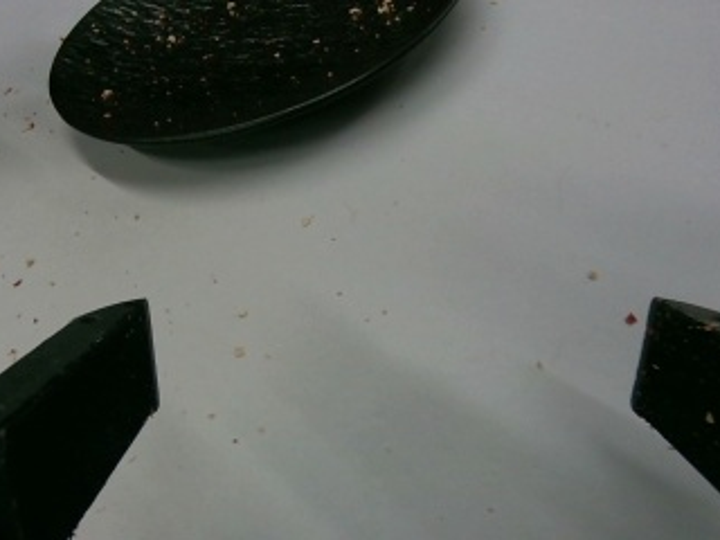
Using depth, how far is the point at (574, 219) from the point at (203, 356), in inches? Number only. 4.7
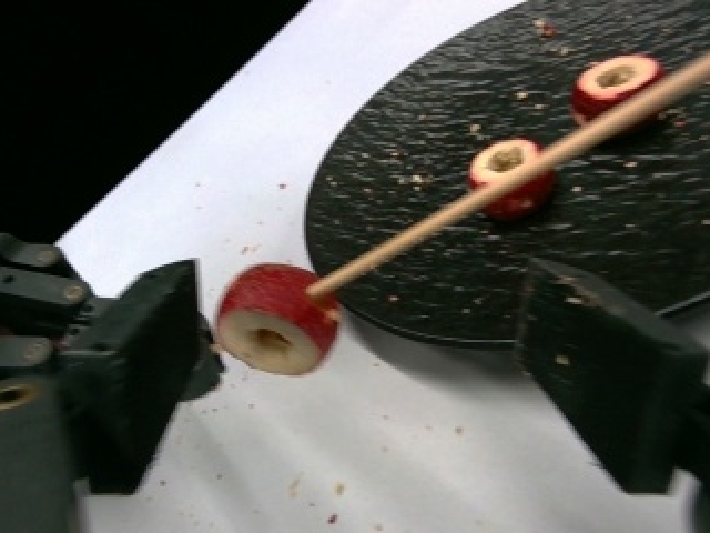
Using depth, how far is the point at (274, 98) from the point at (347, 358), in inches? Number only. 12.2
